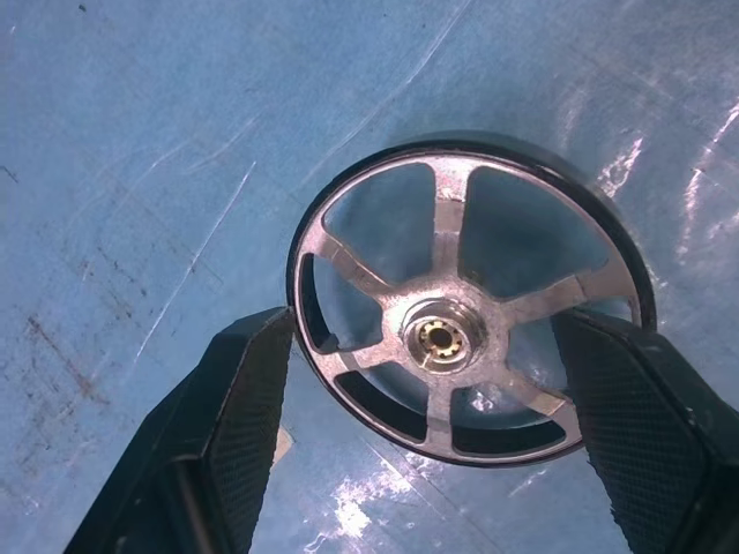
what depth is the spoked rotor at (468, 300) at
[centimetres]
10.1 centimetres.
Need depth of pixel (453, 255) from the camera. [centimetres]
10.1 centimetres.
Tell me the distance from the camera to pixel (215, 248). [centimetres]
14.5 centimetres.
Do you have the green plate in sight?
No.
